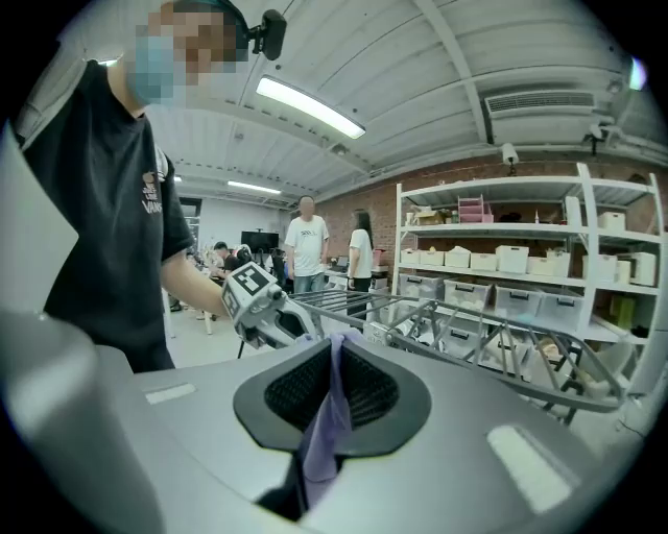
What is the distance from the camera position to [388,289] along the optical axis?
8.231ft

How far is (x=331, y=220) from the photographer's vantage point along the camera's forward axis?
3810mm

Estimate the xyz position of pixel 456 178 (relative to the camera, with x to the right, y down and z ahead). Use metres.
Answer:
(1.655, -1.155, 1.705)

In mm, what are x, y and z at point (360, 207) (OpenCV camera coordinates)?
(493, -1133, 3084)

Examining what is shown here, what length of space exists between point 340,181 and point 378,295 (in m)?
3.385

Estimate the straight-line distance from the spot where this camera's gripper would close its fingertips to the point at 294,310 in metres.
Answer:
0.189

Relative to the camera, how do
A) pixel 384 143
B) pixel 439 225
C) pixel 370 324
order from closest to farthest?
pixel 370 324, pixel 439 225, pixel 384 143

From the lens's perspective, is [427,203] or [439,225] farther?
[427,203]

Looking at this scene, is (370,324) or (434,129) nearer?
(370,324)

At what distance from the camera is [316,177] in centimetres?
350.7

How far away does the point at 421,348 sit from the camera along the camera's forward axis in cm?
29.9

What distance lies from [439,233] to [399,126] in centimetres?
154.8

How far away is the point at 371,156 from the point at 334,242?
1.990 metres

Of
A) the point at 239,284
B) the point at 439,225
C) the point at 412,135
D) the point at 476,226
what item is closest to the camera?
the point at 239,284

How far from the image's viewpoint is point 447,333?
4.036 ft

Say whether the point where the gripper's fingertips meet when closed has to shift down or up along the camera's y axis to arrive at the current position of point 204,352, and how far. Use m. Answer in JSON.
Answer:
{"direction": "down", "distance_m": 0.904}

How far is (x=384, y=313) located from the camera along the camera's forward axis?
202.7cm

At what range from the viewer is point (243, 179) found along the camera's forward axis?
310.1 centimetres

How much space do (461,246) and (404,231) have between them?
83.7cm

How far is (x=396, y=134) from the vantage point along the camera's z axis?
181.9cm

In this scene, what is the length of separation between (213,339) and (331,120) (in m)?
2.820

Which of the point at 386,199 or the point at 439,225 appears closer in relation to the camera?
the point at 439,225

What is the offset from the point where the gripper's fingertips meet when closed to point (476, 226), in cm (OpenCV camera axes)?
(127.6, -37.8, 102.6)

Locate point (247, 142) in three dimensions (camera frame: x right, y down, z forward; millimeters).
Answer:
(-1452, -1979, 2013)

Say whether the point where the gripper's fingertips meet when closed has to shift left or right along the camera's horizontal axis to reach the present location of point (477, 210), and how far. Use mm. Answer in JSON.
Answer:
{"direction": "right", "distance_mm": 1302}

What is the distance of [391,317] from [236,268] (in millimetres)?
2396

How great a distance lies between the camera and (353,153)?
2.455 m
